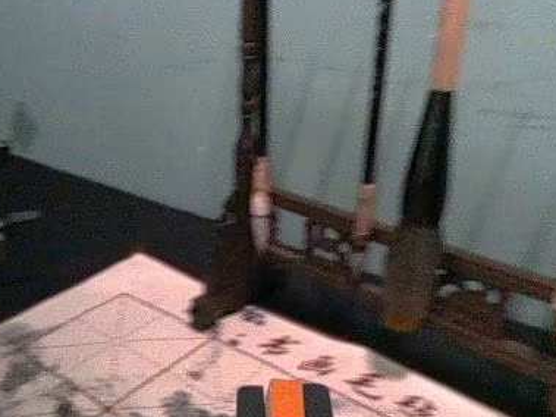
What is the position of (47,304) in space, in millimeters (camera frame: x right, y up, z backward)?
(-187, -78, -460)

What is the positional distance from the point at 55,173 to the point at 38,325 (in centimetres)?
34.5

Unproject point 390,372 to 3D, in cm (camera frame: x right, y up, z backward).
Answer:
(7.6, -11.1, -39.2)

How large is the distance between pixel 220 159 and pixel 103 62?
0.621ft

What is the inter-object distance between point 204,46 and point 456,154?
26.5 centimetres

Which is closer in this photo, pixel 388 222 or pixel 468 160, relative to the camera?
pixel 468 160

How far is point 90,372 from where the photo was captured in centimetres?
38.5

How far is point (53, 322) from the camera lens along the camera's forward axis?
438 mm

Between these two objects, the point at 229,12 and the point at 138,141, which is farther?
the point at 138,141

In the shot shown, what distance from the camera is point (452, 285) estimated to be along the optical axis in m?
0.355

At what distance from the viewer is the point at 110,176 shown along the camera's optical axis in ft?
2.298

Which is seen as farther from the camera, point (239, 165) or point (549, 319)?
point (549, 319)

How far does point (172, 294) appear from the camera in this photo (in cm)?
47.8

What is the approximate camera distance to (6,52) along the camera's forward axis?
0.746 m

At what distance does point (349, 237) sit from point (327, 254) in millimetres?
31

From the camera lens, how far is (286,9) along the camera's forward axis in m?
0.500

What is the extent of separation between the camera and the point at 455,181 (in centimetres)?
45.8

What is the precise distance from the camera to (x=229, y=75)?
1.824 feet

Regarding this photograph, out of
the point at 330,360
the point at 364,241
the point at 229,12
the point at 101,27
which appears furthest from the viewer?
the point at 101,27

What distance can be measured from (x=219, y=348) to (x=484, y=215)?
0.227 meters

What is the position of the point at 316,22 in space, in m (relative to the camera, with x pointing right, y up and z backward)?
(0.032, 0.156, -0.488)

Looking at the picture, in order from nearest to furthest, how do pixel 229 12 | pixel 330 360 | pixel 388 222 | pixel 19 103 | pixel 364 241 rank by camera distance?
pixel 364 241 → pixel 330 360 → pixel 388 222 → pixel 229 12 → pixel 19 103

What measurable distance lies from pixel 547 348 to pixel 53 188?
554 mm
